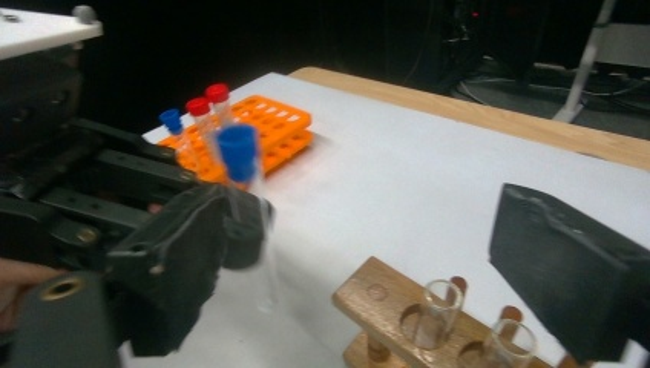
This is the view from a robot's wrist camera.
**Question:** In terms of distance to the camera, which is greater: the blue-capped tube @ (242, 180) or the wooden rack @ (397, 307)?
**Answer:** The wooden rack.

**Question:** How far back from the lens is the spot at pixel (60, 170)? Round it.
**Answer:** 15 centimetres.

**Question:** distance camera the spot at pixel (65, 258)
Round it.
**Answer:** 13 centimetres.

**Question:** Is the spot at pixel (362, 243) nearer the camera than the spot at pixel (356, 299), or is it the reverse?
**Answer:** The spot at pixel (356, 299).

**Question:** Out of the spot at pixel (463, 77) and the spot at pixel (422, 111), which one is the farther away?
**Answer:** The spot at pixel (463, 77).

